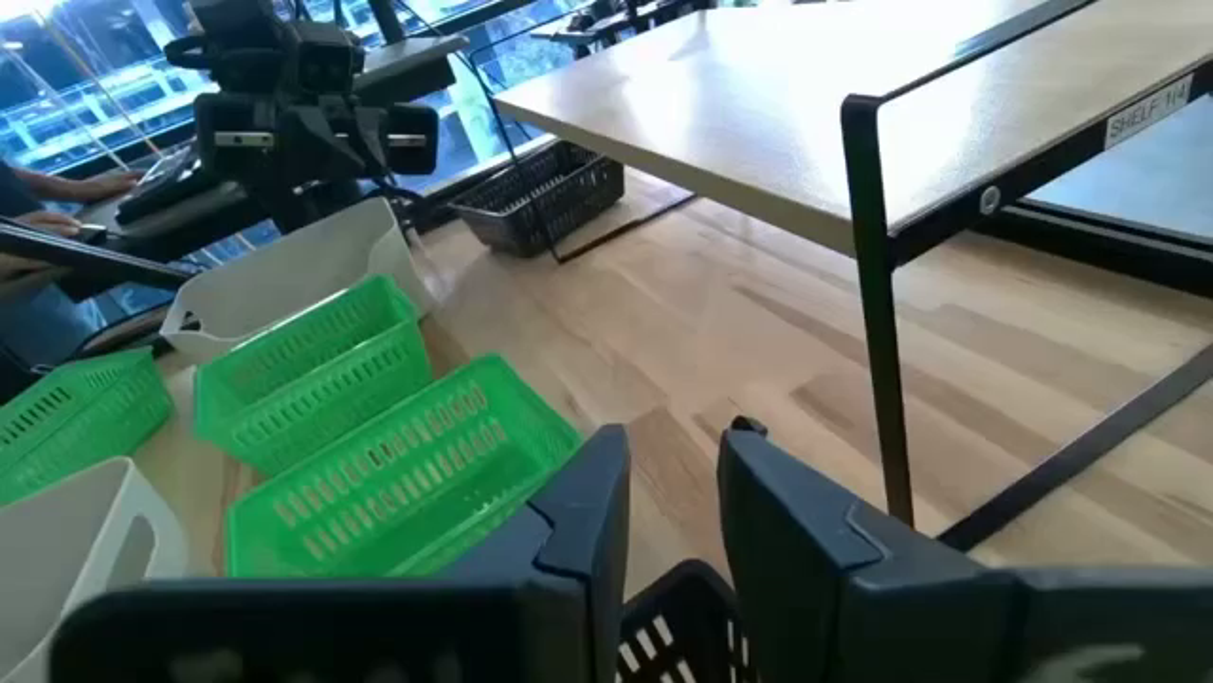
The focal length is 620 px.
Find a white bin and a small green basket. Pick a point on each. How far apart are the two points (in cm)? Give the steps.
White bin: pixel (351, 247), depth ~ 60.9 cm
Small green basket: pixel (317, 376), depth ~ 38.8 cm
Offset across the image ~ 13.7 cm
Depth offset = 60.9 - 38.8 = 22.1 cm
Distance = sqrt(offset across the image**2 + depth offset**2) = sqrt(13.7**2 + 22.1**2) = 26.0 cm
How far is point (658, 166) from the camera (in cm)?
25.7
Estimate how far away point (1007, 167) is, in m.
0.165
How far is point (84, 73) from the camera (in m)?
2.589
